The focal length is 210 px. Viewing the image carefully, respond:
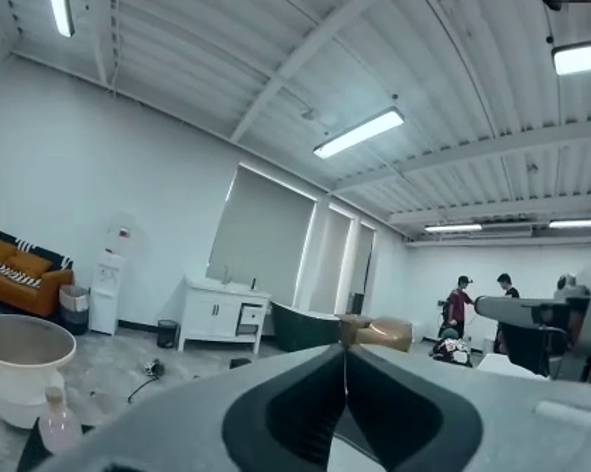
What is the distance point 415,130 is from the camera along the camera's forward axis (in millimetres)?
2007

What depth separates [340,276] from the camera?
4.371m

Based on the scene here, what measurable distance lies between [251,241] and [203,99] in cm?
210.4

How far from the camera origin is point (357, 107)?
2001mm

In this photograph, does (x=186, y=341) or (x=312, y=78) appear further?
(x=186, y=341)

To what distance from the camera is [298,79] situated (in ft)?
6.142

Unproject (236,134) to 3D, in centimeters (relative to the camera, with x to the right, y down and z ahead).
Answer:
(-83.8, -136.6, 279.2)

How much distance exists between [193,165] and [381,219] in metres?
3.760

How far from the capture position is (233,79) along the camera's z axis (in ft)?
6.754

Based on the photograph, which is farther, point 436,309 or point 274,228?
point 436,309

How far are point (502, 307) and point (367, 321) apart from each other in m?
3.647

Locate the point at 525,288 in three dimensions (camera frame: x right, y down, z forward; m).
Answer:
(4.570, 1.078, 2.683)

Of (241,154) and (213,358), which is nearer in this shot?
(213,358)

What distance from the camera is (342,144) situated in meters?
2.201

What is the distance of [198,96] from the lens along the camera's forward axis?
7.983ft

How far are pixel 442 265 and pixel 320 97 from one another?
4.463 m

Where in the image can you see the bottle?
(57, 420)

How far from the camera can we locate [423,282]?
452.1cm
